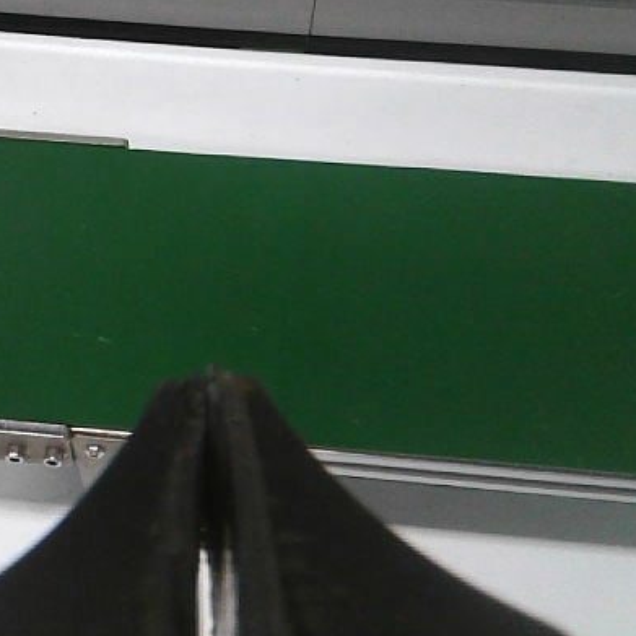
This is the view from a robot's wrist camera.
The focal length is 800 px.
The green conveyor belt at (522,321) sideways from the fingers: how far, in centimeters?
Right: 13.8cm

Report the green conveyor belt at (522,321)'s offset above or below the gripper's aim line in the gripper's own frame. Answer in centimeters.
Down: 7.4cm

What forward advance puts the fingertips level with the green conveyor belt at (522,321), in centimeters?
20.7cm

